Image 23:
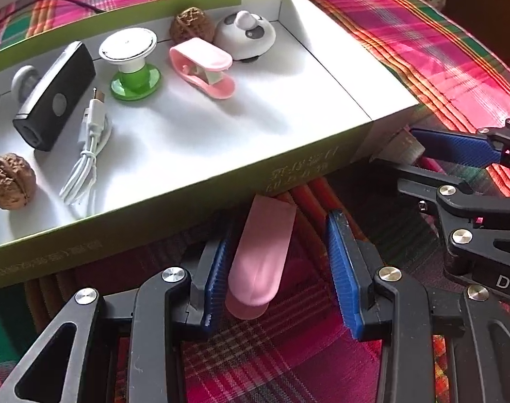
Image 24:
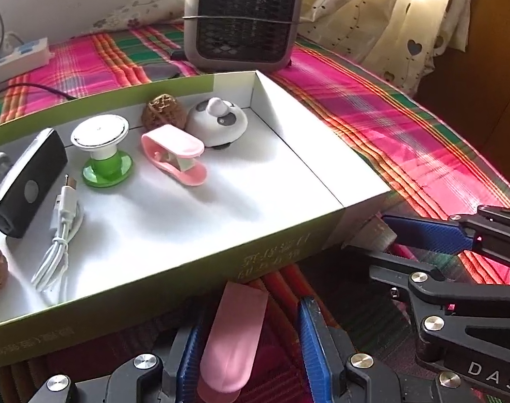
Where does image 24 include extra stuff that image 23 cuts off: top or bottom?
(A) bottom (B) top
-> (B) top
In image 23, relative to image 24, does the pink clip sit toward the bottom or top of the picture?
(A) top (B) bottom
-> (A) top
